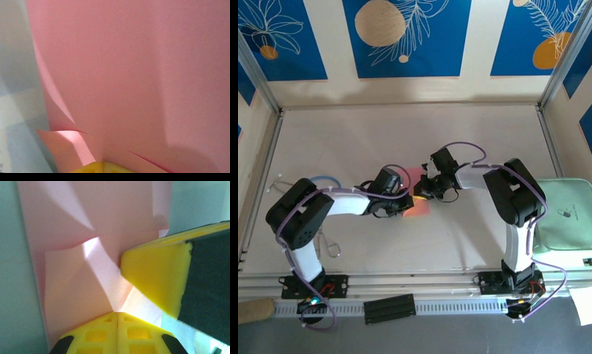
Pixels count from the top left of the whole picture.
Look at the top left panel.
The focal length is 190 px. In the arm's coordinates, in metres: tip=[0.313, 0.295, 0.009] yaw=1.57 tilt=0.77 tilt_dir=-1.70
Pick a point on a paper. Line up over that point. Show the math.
Paper: at (141, 74)
Spot straight below the gripper: (104, 171)
Offset right in the picture ≈ 0.018 m
Offset up in the picture ≈ 0.052 m
Picture right, in the arm's axes = (cos(yaw), sin(yaw)) = (cos(1.57), sin(1.57)) = (0.001, 1.000)
Picture up, in the arm's axes = (-sin(yaw), cos(yaw)) = (-1.000, 0.001)
Move = offset right * picture right + offset up * picture up = 0.018 * (0.001, 1.000) + 0.052 * (-1.000, 0.001) = (-0.052, 0.018) m
Goal = tip + move = (0.313, 0.295) + (-0.052, 0.018) = (0.261, 0.313) m
Length of the move = sqrt((-0.052)^2 + 0.018^2) = 0.055 m
Lined up before the move (within 0.02 m)? 0.055 >= 0.02, so no
